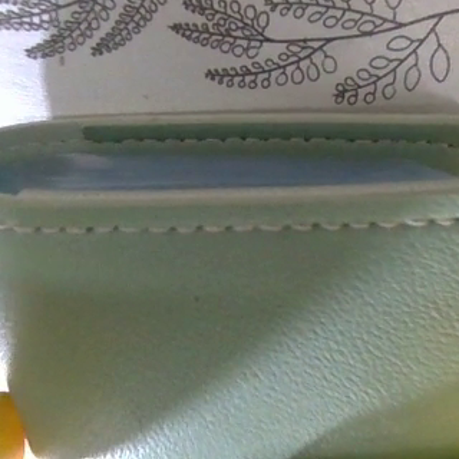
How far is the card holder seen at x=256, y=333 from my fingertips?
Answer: 3.2 cm
